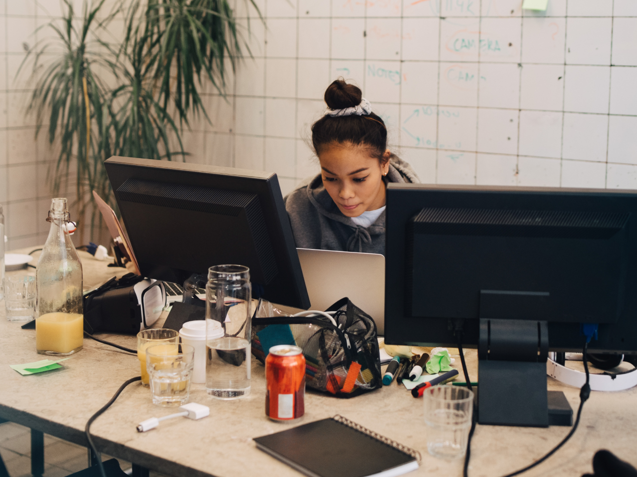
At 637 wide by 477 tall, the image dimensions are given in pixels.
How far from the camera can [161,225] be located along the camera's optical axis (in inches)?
59.3

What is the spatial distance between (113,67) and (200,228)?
6.88 ft

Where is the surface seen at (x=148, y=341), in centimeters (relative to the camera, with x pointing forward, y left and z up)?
(130, 34, -20)

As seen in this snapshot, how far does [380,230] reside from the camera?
209cm

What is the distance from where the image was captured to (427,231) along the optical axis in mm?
1176

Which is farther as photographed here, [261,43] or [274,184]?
[261,43]

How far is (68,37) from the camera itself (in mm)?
3128

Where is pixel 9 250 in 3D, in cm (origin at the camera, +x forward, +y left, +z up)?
(338, 160, -6)

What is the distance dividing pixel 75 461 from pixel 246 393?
4.73ft

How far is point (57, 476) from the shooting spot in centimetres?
225

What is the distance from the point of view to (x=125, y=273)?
2.08m

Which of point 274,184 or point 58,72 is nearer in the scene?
point 274,184

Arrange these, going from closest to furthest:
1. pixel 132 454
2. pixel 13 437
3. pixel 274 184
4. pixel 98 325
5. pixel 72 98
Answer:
pixel 132 454, pixel 274 184, pixel 98 325, pixel 13 437, pixel 72 98

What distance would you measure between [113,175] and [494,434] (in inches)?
40.7

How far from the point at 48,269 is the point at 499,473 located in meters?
1.05

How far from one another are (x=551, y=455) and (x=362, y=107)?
1.22 metres

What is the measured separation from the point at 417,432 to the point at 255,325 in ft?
1.35

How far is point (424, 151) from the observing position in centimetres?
287

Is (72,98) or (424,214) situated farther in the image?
(72,98)

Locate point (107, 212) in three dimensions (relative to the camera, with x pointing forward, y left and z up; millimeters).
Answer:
(1720, 554, 68)

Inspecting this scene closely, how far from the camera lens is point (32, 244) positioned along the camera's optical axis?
11.5ft

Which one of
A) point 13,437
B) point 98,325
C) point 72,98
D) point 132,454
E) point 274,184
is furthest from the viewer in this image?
point 72,98

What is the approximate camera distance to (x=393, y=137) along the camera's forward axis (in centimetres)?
290
